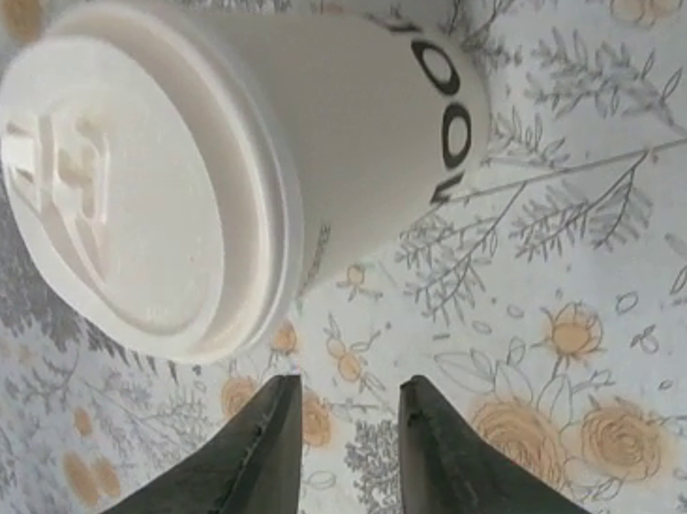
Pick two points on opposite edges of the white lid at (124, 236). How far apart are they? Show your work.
Physical size ~ 7.5 cm
Edges: (62, 35), (161, 352)
Size in pixels = sqrt((161 - 62)**2 + (352 - 35)**2) = 332 px
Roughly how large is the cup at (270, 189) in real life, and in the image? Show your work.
Physical size ~ 12.0 cm
Edges: (2, 164), (438, 205)
Size in pixels = sqrt((438 - 2)**2 + (205 - 164)**2) = 438 px
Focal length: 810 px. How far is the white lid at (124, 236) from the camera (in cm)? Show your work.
Distance = focal length * physical size / size in pixels = 810 * 7.5 / 332 = 18.3 cm
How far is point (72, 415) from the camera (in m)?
0.524
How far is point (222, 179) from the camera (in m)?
0.162
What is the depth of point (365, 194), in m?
0.200
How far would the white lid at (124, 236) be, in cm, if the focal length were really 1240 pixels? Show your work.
Distance = focal length * physical size / size in pixels = 1240 * 7.5 / 332 = 28.0 cm
